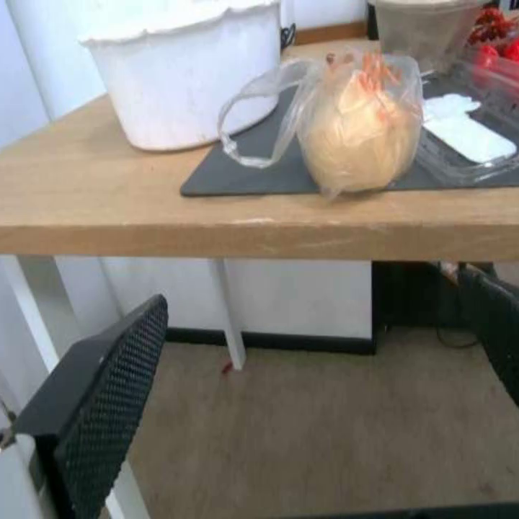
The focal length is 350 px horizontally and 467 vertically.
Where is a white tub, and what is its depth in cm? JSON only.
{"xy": [171, 69], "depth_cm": 32.3}
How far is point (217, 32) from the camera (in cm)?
31.5
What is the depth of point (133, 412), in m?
0.097
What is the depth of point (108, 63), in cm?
33.8
